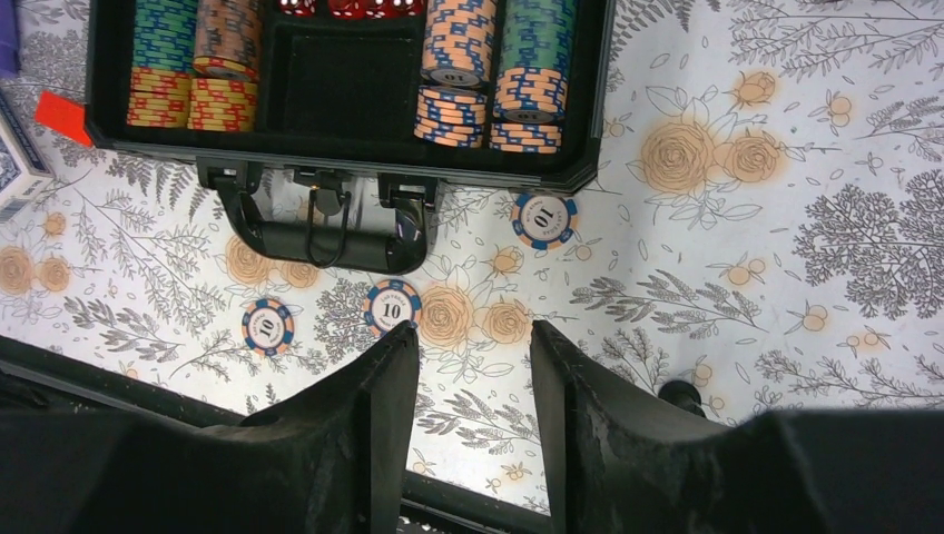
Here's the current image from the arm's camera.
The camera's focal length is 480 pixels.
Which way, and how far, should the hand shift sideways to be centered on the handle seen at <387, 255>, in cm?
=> Left by 5.4 centimetres.
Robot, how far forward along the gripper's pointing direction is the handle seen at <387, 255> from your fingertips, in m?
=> 0.118 metres.
